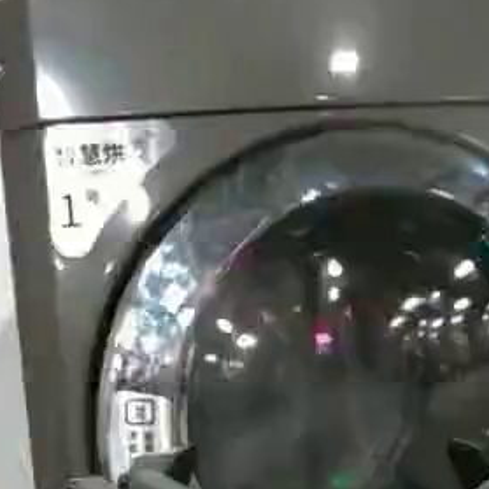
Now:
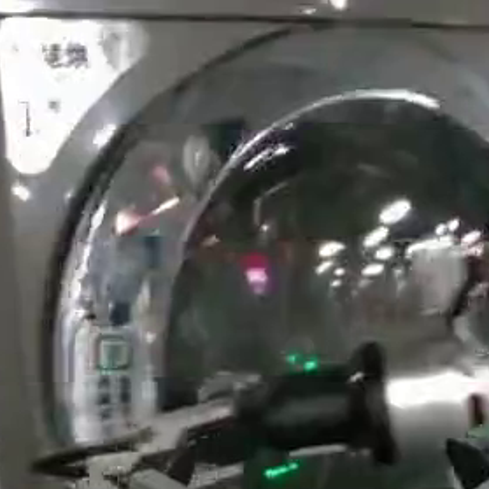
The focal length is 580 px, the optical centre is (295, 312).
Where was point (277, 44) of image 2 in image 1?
[293, 130]
